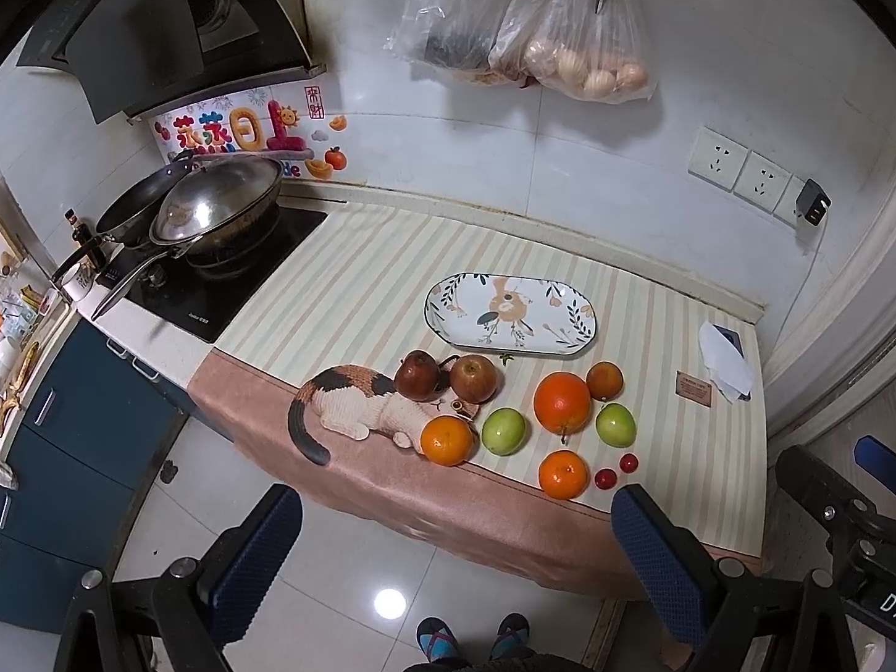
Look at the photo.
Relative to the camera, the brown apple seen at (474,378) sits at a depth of 0.489 meters.
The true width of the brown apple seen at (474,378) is 0.066 meters.
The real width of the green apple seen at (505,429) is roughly 0.053 meters.
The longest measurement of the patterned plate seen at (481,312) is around 0.277 meters.
